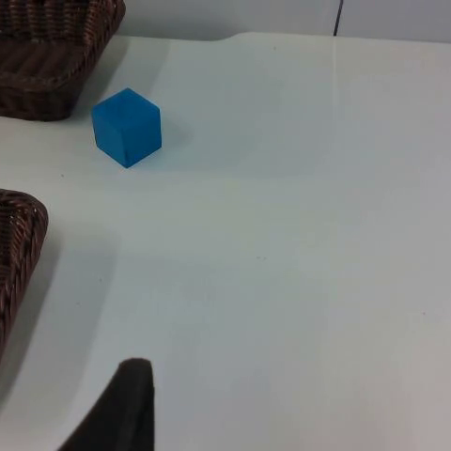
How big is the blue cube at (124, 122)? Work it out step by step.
Real size ≈ 6.7 cm
Edges: (111, 96), (144, 158)
Apparent size = sqrt((144 - 111)^2 + (158 - 96)^2) = 70 px
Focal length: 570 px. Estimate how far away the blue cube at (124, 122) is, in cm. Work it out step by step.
Distance from the camera = focal length * real size / apparent size = 570 * 6.7 / 70 = 54.6 cm
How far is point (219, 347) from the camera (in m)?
0.438
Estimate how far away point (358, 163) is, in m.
0.573
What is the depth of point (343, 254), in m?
0.497
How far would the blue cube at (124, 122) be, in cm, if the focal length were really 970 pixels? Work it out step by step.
Distance from the camera = focal length * real size / apparent size = 970 * 6.7 / 70 = 92.8 cm
